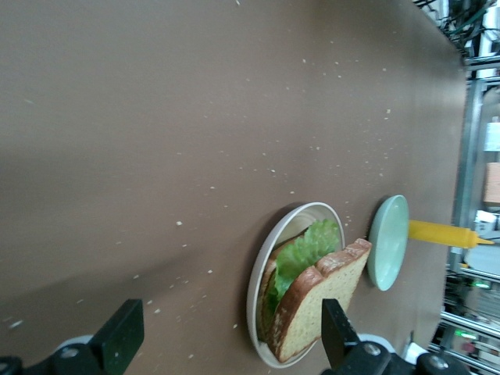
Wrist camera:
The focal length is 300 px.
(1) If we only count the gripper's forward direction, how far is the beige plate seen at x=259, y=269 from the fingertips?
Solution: 131 millimetres along the approach axis.
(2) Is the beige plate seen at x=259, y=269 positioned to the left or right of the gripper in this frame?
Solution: Looks like right.
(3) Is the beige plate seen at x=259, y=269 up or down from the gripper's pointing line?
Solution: Move down.
